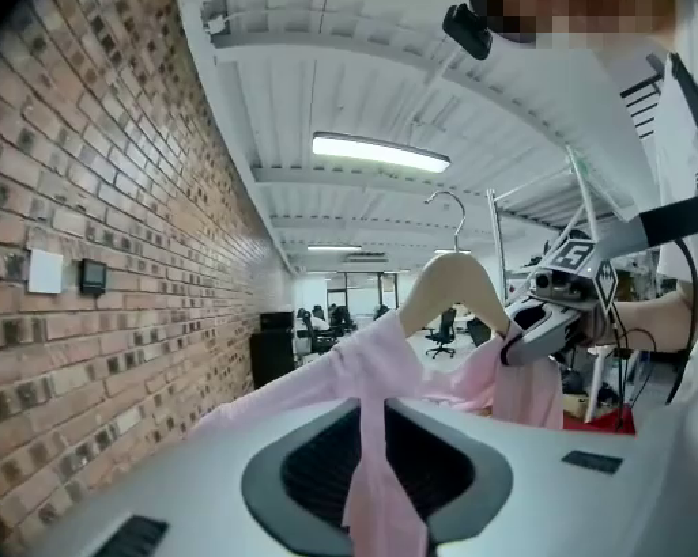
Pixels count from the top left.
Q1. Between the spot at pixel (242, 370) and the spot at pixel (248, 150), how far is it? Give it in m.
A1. 2.47 m

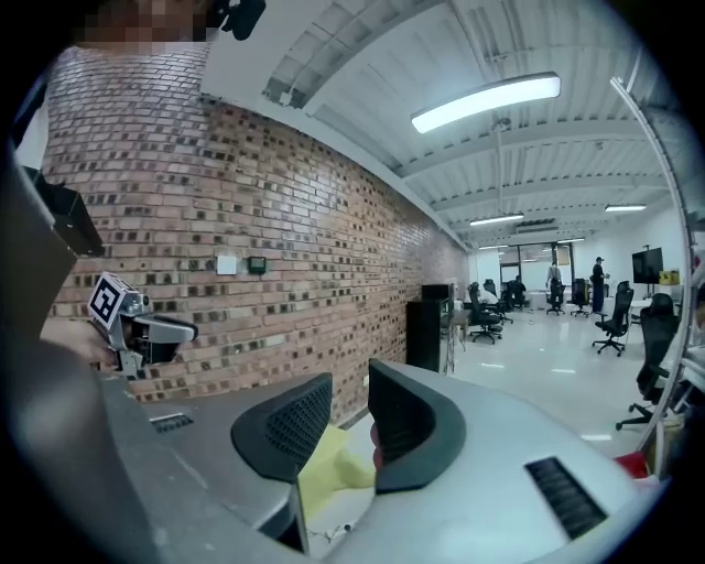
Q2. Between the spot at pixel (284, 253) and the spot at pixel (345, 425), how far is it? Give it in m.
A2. 1.69 m

